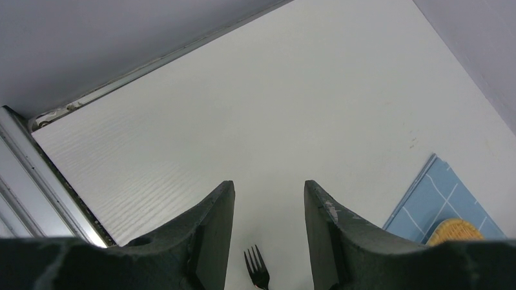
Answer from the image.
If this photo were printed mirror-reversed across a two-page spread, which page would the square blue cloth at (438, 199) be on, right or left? Left
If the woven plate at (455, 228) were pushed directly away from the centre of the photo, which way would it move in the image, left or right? Right
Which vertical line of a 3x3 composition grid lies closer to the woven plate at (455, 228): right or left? Right
